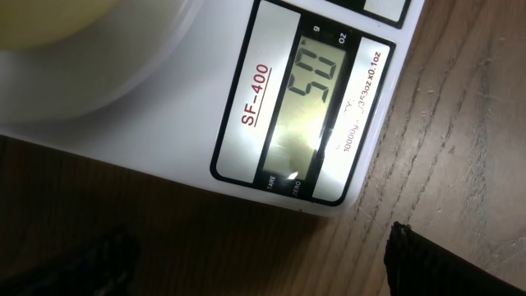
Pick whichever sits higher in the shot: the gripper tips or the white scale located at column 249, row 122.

the white scale located at column 249, row 122

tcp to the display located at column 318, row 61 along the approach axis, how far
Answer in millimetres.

33 mm

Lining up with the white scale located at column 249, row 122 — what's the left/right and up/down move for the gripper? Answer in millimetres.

left: 5 mm, up: 37 mm

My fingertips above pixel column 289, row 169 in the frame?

no

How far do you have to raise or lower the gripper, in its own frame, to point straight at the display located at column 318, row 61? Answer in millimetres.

up: 58 mm

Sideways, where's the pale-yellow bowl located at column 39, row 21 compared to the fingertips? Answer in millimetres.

left: 62 mm

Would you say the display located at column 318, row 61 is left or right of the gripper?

right

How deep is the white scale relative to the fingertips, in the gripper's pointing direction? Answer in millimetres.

23 mm

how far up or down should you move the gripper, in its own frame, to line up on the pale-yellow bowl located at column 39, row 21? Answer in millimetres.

up: 72 mm

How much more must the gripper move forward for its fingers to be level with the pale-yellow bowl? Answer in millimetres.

11 mm

